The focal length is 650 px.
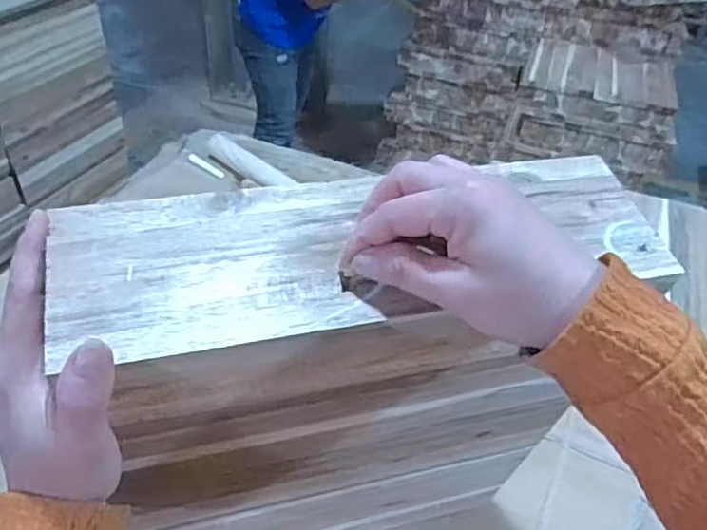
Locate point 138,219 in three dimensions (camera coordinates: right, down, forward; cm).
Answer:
(-11.2, -2.3, 33.8)

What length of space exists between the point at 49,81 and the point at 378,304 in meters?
1.42

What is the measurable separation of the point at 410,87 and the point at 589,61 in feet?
2.08

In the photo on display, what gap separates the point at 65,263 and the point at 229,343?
0.299 ft

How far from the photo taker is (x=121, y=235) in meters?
0.33

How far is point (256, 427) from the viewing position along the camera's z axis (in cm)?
37.1

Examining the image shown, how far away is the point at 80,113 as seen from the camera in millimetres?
1578

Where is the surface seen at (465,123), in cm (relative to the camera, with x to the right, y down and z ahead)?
(39.7, -50.2, 231.1)

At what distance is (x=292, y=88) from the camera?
205.0 centimetres

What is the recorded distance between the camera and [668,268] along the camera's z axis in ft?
1.21

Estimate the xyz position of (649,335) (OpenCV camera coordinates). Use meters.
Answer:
(0.120, 0.029, 0.264)

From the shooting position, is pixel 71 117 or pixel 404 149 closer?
pixel 71 117

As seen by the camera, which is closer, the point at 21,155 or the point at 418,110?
the point at 21,155

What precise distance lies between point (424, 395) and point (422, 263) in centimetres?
13.6

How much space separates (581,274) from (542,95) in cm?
165.0

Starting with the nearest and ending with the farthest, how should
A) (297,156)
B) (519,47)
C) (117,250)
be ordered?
(117,250)
(297,156)
(519,47)

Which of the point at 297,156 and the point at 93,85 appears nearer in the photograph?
the point at 297,156

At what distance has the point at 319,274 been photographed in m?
0.33

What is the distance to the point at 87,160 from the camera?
1649mm

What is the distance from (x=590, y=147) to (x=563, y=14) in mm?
448

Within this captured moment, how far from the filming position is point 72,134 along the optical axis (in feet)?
5.19

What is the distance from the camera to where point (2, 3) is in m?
1.33

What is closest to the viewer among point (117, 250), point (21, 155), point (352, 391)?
point (117, 250)
